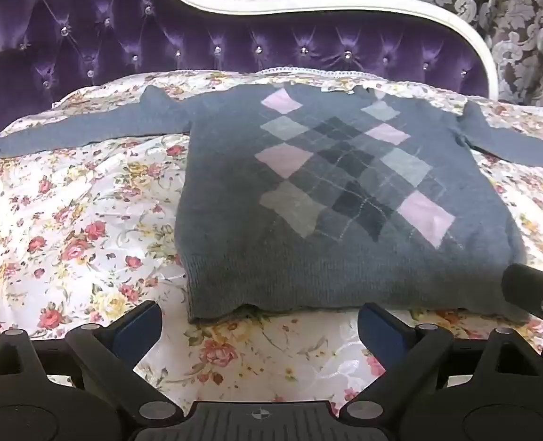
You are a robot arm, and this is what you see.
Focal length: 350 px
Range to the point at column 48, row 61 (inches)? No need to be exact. That's 24 inches.
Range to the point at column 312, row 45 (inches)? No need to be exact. That's 27 inches.
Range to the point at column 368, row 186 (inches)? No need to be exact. That's 13 inches.
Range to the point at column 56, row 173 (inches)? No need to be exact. That's 15 inches.
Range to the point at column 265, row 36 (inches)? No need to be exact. That's 27 inches.
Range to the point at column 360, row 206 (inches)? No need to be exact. That's 12 inches.
